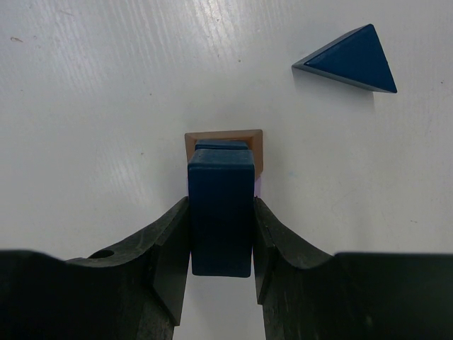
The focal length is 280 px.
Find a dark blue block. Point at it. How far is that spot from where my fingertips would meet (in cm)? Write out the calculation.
Where the fingertips would meet: at (221, 203), depth ≈ 14.9 cm
Dark blue block: at (221, 173), depth ≈ 12.2 cm
Forward = object depth - fingertip depth = 12.2 - 14.9 = -2.7 cm
Right of the fingertips ≈ 0.1 cm
Down from the fingertips ≈ -1.6 cm
Straight-line distance = sqrt(forward^2 + right^2 + down^2) = sqrt((-2.7)^2 + 0.1^2 + (-1.6)^2) = 3.1 cm
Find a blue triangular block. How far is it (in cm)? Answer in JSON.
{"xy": [352, 59], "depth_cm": 14.8}
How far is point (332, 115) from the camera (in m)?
0.19
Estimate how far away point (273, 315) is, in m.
0.07
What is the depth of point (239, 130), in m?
0.19
